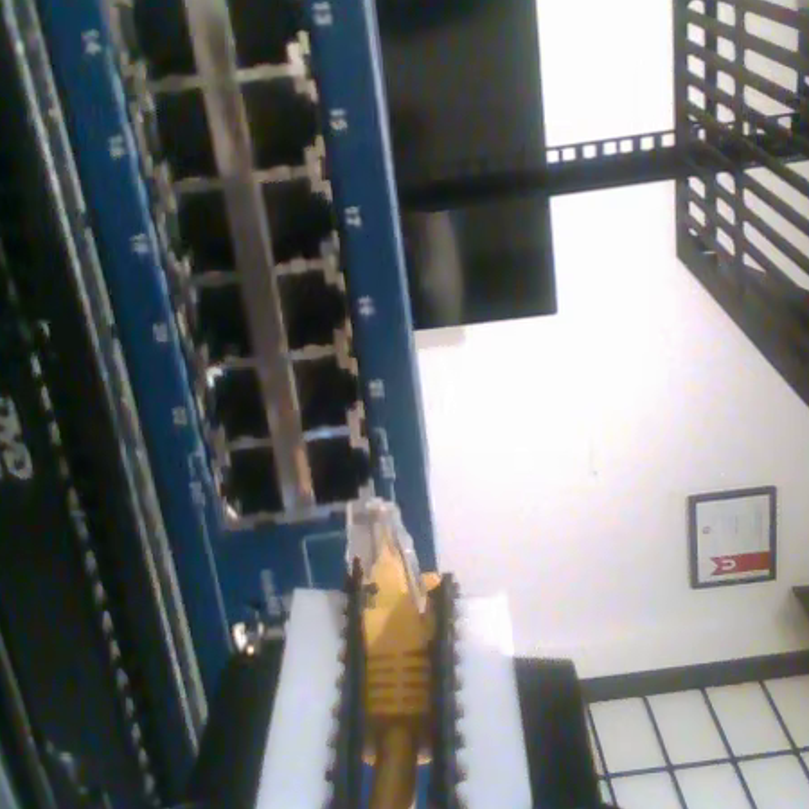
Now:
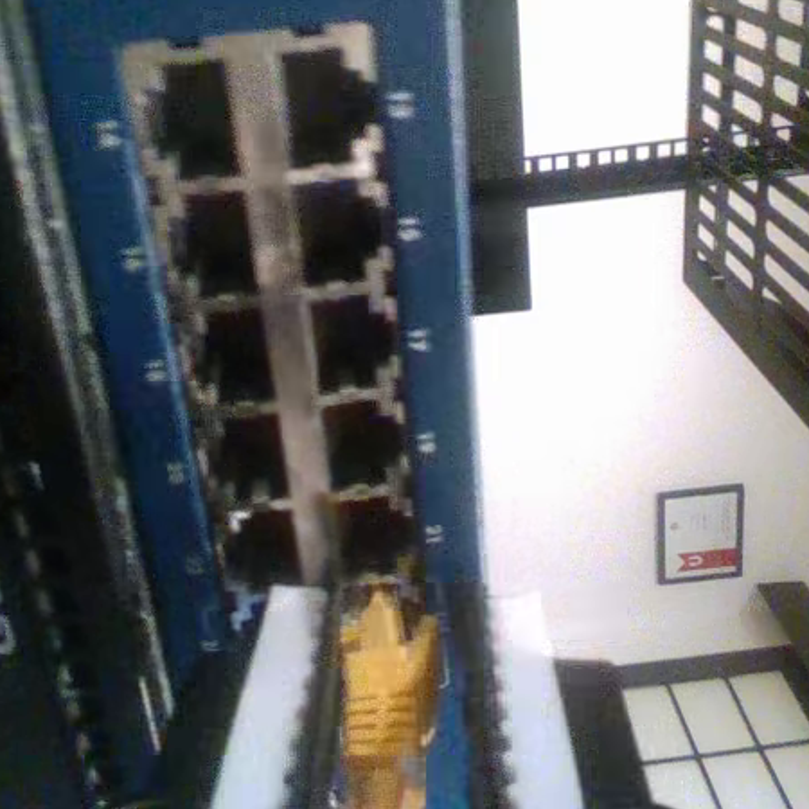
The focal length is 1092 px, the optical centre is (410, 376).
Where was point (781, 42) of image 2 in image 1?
[749, 17]
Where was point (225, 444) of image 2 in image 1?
[200, 311]
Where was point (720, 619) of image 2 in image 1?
[754, 623]
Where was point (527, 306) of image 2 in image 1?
[554, 310]
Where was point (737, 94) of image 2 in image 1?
[719, 73]
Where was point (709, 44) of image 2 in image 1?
[691, 26]
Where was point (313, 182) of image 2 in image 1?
[257, 80]
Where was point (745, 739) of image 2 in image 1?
[781, 742]
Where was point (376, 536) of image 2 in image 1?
[329, 390]
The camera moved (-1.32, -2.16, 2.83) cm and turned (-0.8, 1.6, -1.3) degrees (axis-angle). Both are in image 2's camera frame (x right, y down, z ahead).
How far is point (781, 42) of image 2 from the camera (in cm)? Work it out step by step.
In image 1: (749, 17)
Lens distortion: small
Without the rotation = (749, 17) rotated by (0.8, -1.6, 1.3) degrees = (725, 11)
Shift in x = 725 - 781 = -56 px
Pixels from centre = 725 - 410 = 315 px
Depth = (focal length × move right - pixels from centre × move ahead) / shift = (1092 × (-1.32) - 315 × 2.83) / (-56) = (-1441.44 - 891.45) / (-56) = -2332.89 / (-56) = 41.7 cm
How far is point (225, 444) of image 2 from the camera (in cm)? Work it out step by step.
In image 1: (200, 311)
Lens distortion: small
Without the rotation = (200, 311) rotated by (0.8, -1.6, 1.3) degrees = (170, 290)
Shift in y = 290 - 444 = -154 px
Pixels from centre = 290 - 376 = -86 px
Depth = (focal length × move down - pixels from centre × move ahead) / shift = (1092 × (-2.16) - (-86) × 2.83) / (-154) = (-2358.72 - (-243.38)) / (-154) = -2115.34 / (-154) = 13.7 cm
